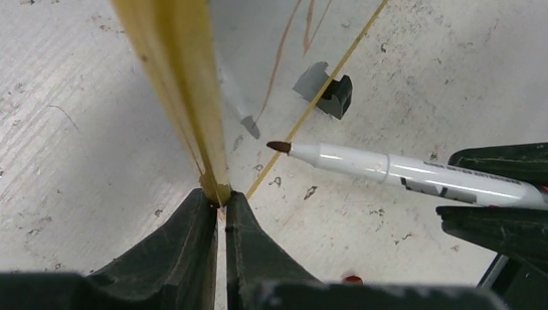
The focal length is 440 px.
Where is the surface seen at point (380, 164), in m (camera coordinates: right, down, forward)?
(0.031, 0.003, 0.132)

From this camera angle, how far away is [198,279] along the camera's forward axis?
0.307 feet

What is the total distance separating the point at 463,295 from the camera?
0.04 m

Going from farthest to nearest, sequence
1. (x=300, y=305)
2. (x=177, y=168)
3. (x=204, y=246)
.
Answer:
(x=177, y=168) > (x=204, y=246) > (x=300, y=305)

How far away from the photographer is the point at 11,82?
195 millimetres

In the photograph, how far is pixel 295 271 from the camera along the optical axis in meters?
0.08

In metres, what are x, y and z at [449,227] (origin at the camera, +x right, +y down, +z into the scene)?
(0.056, 0.024, 0.146)

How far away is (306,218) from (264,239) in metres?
0.17

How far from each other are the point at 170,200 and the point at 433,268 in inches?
7.59

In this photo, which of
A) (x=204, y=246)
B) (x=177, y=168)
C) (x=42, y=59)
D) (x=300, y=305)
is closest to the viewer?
(x=300, y=305)

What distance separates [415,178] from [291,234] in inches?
5.59

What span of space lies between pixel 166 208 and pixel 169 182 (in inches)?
0.56

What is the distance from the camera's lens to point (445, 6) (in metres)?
0.30

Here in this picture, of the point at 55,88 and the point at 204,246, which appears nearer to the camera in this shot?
the point at 204,246

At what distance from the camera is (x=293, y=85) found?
0.26m

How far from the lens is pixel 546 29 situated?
0.34 meters

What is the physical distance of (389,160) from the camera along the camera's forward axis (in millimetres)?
133

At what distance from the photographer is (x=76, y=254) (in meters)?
0.21

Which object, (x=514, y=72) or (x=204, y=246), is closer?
(x=204, y=246)

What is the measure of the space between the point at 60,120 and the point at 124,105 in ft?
0.10

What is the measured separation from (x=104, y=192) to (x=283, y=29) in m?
0.13

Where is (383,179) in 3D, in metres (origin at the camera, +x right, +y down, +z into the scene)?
(0.032, 0.007, 0.133)
